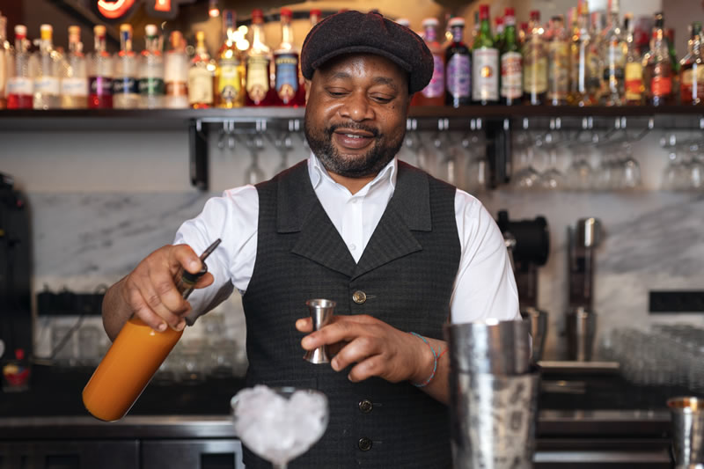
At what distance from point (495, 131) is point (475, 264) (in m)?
1.18

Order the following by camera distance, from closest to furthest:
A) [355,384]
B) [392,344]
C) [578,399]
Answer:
[392,344] → [355,384] → [578,399]

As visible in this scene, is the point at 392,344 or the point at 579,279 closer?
the point at 392,344

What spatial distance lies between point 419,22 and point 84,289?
1.64m

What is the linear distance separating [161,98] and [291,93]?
45 centimetres

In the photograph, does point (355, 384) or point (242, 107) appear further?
point (242, 107)

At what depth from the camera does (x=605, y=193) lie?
8.87ft

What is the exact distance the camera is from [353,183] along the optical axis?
4.92 feet

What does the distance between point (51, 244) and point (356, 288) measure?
5.84ft

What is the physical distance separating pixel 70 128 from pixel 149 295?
74.6 inches

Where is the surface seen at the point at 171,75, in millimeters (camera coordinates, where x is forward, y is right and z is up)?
(2357, -611, 538)

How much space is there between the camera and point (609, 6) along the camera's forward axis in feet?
7.97

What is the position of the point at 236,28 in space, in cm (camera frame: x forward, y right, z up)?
(256, -43, 76)

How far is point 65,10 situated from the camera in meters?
2.61

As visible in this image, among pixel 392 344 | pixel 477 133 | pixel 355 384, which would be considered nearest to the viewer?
pixel 392 344

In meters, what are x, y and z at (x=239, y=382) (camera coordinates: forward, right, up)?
(2.39, -0.38, -0.51)

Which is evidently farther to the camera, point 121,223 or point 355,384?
point 121,223

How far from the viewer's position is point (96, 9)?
2.27 m

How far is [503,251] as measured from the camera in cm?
147

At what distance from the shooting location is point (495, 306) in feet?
4.56

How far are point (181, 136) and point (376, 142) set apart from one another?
4.87 ft

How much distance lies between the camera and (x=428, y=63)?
1.40 m

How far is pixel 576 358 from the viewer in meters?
2.55
